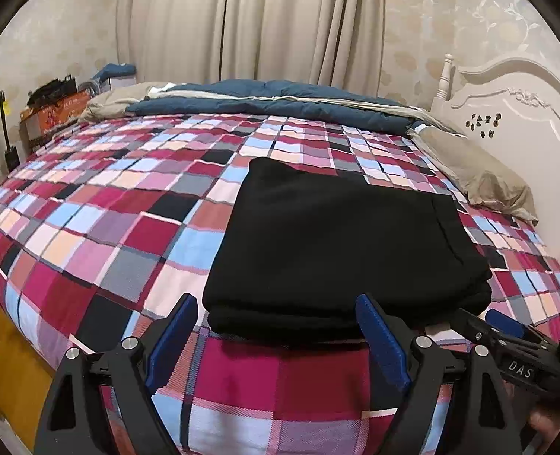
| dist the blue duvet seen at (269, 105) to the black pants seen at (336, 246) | 0.757m |
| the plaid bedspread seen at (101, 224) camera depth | 0.245m |
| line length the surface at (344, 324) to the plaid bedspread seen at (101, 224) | 0.317m |
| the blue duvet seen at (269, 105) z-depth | 0.777m |
